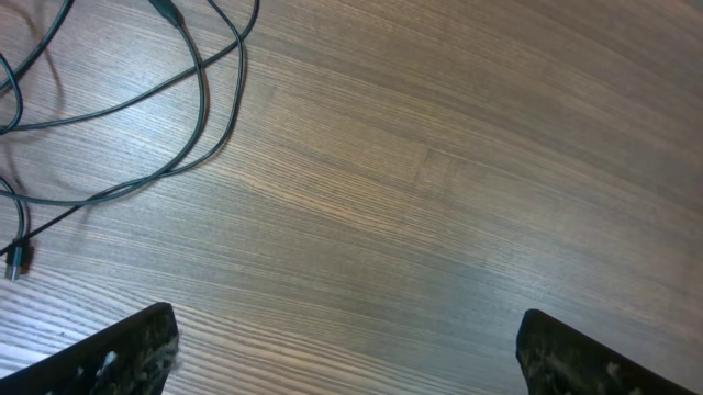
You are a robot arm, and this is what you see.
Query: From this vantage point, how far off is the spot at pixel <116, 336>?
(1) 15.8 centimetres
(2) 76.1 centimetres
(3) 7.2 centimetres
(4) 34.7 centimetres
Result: 3
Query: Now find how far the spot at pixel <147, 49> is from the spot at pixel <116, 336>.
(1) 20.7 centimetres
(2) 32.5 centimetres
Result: 2
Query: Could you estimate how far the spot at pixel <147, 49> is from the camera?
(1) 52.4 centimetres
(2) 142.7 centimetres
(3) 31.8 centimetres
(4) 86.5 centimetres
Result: 3
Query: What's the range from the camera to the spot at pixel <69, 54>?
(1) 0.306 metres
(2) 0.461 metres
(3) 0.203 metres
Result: 1
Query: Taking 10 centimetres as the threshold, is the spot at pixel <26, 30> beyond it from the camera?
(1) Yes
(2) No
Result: 1
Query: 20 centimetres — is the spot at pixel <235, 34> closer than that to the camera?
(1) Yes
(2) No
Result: 2
